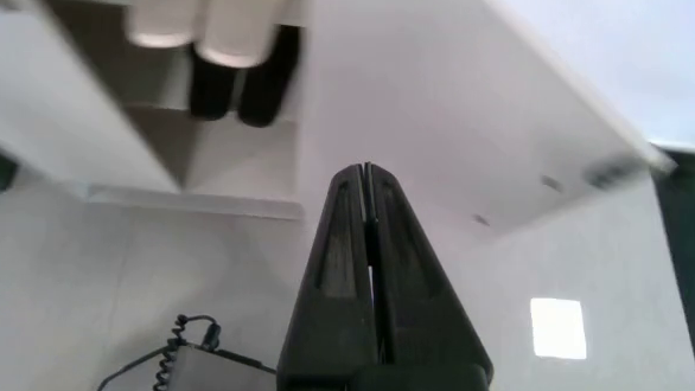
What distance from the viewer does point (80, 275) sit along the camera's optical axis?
37.28 inches

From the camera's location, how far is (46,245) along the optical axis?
955 millimetres

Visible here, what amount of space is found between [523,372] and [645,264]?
0.49m

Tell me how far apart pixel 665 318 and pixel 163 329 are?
1.35m

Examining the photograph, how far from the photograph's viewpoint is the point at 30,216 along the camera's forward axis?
3.184 feet

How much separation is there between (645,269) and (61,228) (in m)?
1.61

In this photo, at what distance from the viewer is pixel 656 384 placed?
104.9cm

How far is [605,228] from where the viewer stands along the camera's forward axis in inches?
45.23

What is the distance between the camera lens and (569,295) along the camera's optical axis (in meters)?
1.09

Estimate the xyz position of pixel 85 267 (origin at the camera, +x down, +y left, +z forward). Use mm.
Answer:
(182, 661, 953)

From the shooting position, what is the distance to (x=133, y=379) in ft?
2.94

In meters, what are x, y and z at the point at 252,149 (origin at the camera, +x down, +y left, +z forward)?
(-0.112, 0.234, 0.942)

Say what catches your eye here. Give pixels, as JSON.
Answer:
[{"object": "coiled cable", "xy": [190, 339]}]

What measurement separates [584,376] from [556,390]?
8.7cm

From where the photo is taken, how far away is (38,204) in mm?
979
